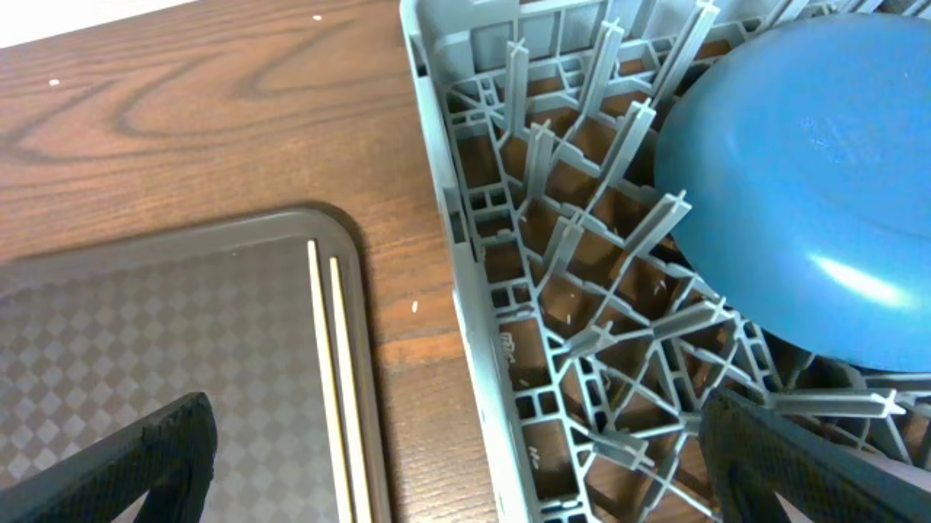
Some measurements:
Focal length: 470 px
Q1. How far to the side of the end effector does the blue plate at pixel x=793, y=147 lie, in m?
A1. 0.155 meters right, more or less.

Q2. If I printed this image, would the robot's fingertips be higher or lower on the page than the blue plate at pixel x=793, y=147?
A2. The robot's fingertips are lower in the image.

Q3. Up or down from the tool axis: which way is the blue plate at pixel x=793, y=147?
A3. You'd move up.

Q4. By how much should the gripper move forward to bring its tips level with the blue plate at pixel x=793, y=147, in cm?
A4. Estimated 15.0 centimeters.

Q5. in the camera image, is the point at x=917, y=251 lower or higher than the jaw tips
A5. In the camera image, the point at x=917, y=251 appears higher than the jaw tips.

